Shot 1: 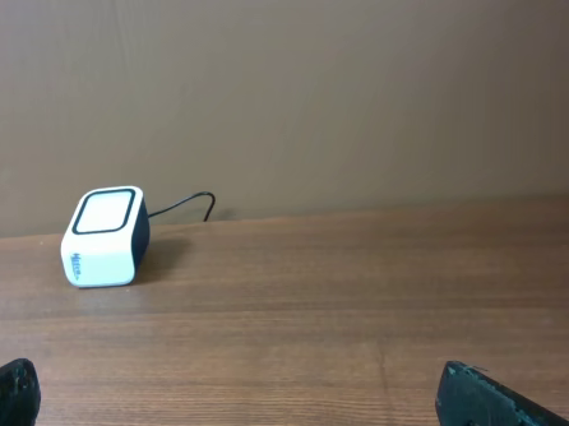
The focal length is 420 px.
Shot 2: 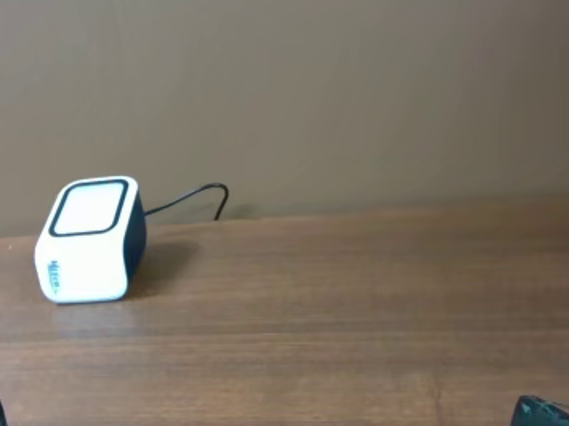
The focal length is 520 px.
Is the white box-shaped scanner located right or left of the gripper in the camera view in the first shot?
Left.

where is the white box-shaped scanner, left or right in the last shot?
Left.

